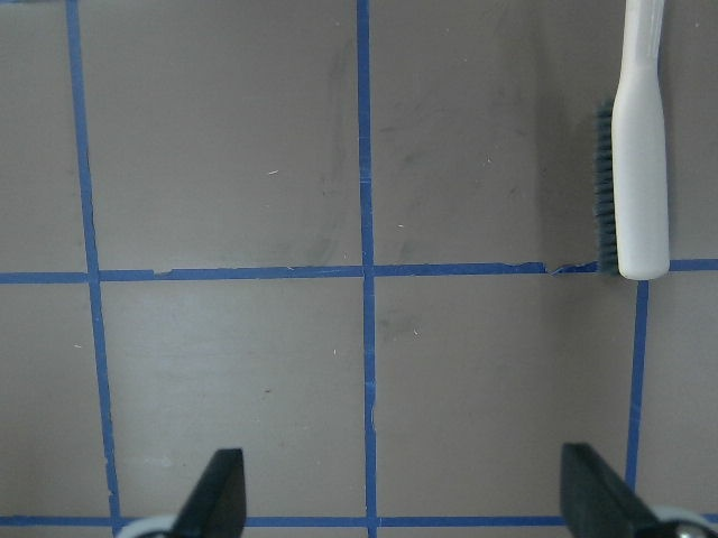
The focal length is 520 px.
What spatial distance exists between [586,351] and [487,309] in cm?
9.6

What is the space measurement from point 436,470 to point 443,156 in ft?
0.939

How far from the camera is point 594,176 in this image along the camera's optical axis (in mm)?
440

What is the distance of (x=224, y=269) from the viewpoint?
0.462 m

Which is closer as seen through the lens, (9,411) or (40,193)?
(40,193)

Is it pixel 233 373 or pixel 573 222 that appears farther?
pixel 233 373

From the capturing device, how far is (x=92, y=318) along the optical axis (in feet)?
1.552

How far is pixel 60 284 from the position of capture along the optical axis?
0.469 metres

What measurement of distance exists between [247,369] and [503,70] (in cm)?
34.1

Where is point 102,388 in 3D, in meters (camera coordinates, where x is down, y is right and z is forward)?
(0.109, -0.240, 0.483)

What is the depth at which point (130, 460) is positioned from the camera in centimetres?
49.3

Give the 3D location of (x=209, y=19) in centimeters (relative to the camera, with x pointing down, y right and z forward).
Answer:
(-20.9, -12.5, 43.1)

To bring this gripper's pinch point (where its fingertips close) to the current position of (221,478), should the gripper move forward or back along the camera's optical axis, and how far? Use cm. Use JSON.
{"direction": "back", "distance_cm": 3.3}

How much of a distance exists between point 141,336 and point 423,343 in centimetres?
25.6

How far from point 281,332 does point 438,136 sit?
220 mm

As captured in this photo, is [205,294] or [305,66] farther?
[205,294]

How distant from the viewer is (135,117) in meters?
0.444

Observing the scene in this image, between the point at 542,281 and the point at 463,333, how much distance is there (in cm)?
8.2

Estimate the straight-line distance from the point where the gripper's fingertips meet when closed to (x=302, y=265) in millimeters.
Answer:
312

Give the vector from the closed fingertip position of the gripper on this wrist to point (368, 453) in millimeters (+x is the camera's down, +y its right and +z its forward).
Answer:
(112, -5, 324)

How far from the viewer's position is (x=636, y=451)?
1.559ft

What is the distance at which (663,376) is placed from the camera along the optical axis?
464mm

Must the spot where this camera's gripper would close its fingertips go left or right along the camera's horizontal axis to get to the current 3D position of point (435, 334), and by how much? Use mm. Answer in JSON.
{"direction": "right", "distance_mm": 55}

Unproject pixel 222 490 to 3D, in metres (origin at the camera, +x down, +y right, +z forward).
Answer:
(0.052, -0.033, 0.124)

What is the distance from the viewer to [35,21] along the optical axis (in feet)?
1.429
